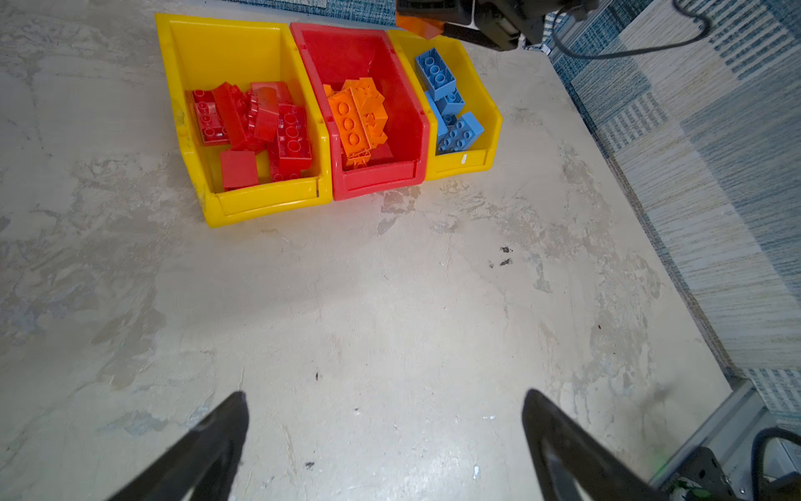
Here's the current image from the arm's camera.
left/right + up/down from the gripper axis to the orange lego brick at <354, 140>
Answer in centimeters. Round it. 4 centimeters left, 4 centimeters up
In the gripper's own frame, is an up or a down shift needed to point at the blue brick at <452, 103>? up
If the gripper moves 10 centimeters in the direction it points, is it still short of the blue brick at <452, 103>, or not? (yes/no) yes
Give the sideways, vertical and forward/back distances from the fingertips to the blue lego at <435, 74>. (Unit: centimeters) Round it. 7 centimeters right, 11 centimeters up, 37 centimeters forward
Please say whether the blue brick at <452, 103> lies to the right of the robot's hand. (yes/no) yes
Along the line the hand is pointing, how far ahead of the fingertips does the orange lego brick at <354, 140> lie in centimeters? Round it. 27 centimeters
